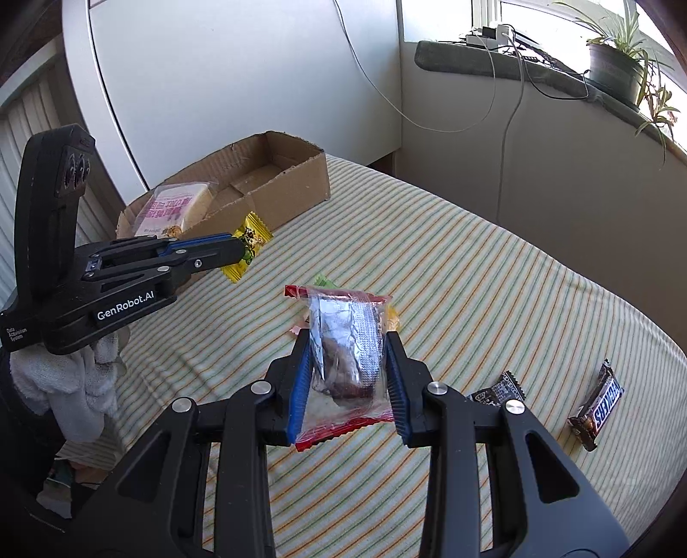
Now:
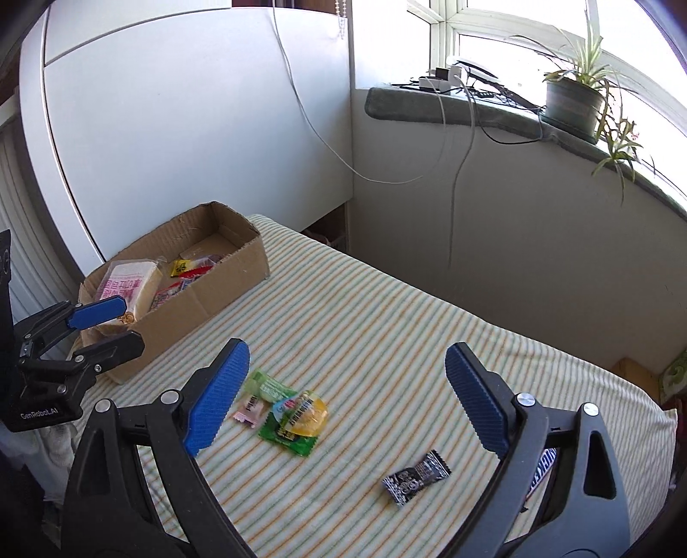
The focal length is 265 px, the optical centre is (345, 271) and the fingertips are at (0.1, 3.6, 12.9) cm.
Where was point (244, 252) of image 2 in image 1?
[307, 165]
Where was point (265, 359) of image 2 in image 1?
[330, 270]
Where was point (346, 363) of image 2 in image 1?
[417, 276]
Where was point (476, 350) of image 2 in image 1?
[541, 275]
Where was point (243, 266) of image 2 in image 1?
[305, 180]
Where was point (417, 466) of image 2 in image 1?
[494, 387]
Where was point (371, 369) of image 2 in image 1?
[442, 283]
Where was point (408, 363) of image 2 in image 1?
[480, 279]
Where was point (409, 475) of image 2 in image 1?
[486, 396]
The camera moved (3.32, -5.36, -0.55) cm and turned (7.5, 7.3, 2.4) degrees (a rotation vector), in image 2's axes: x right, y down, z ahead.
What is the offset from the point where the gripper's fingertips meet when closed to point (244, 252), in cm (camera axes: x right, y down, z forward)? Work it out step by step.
Same point in image 1: (307, 165)
Lens distortion: too large to triangulate
Depth ~ 27.3 cm
Right of the camera ~ -10.9 cm
Down from the camera ~ -2.1 cm
From the fingertips = (right, down, depth) - fingertips = (-10.9, -2.1, 27.3) - (0.1, 3.6, 12.9) = (-11.0, -5.7, 14.4) cm
Between the fingers? no
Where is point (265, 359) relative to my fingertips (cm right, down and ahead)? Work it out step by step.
Same point in image 1: (330, 270)
Lens distortion: too large to triangulate
Depth ~ 24.0 cm
Right of the camera ~ -7.7 cm
Down from the camera ~ 8.6 cm
From the fingertips = (right, down, depth) - fingertips = (-7.7, 8.6, 24.0) - (0.1, 3.6, 12.9) = (-7.8, 5.0, 11.1) cm
Between the fingers? no
